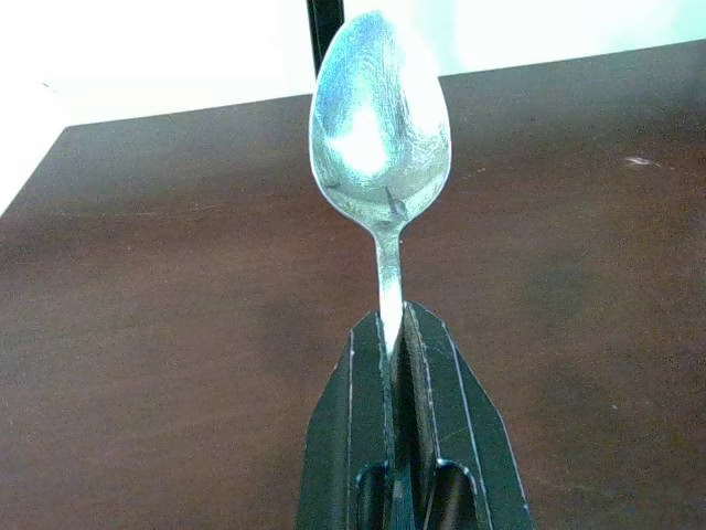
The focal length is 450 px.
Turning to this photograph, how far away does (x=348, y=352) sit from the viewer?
0.088 metres

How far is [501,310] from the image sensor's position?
0.897 ft

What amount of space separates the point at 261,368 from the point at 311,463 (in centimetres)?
19.1

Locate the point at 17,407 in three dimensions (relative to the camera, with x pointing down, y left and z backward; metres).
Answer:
(0.079, 0.187, -0.246)

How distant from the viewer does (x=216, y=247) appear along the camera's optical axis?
1.124 feet

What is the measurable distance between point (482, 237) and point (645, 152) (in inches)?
8.26

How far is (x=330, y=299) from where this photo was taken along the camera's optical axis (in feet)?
0.956

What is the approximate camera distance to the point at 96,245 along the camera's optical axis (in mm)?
359

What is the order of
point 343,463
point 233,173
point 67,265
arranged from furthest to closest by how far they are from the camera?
point 233,173 → point 67,265 → point 343,463

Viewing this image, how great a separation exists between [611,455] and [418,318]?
0.540 ft

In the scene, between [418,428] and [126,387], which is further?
[126,387]

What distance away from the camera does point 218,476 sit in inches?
8.14

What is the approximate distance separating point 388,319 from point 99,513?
18.3cm

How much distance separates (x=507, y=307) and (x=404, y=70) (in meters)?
0.181

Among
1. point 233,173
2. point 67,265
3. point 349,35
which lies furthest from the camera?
point 233,173

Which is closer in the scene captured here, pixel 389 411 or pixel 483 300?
pixel 389 411

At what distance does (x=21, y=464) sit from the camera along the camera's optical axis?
0.723 feet

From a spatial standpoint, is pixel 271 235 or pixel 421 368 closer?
pixel 421 368

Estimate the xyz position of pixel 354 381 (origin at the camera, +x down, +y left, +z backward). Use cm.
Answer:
(2.1, 0.0, -8.0)

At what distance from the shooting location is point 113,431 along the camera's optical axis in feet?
0.753

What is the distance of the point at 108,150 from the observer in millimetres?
489

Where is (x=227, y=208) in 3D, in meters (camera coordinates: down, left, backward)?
(-0.048, 0.110, -0.384)

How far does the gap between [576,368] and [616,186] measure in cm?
20.7
